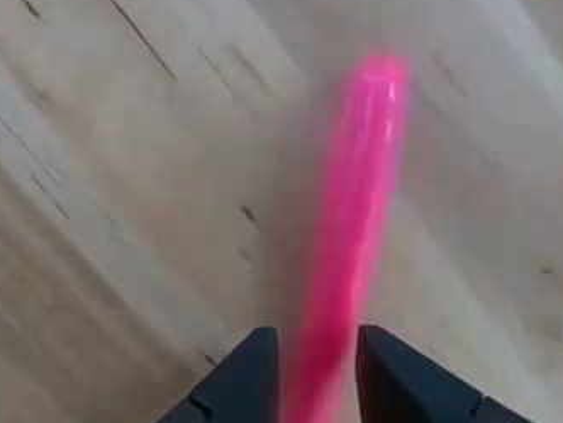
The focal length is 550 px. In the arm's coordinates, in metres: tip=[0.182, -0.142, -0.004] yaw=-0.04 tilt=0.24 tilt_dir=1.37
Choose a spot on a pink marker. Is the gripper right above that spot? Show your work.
Pink marker: pixel (345, 221)
Spot straight below the gripper: (314, 337)
Offset right in the picture ≈ 0.006 m
Offset up in the picture ≈ 0.024 m
Picture right, in the arm's axes = (cos(yaw), sin(yaw)) = (cos(-0.04), sin(-0.04)) = (0.999, -0.040)
Picture up, in the arm's axes = (-sin(yaw), cos(yaw)) = (0.040, 0.999)
Move = offset right × picture right + offset up × picture up = 0.006 × (0.999, -0.040) + 0.024 × (0.040, 0.999) = (0.007, 0.024) m
New position = tip + move = (0.182, -0.142) + (0.007, 0.024) = (0.189, -0.118) m
Distance to move = √(0.007² + 0.024²) = 0.025 m
Lined up (within 0.02 m)? 0.025 ≥ 0.02, so no
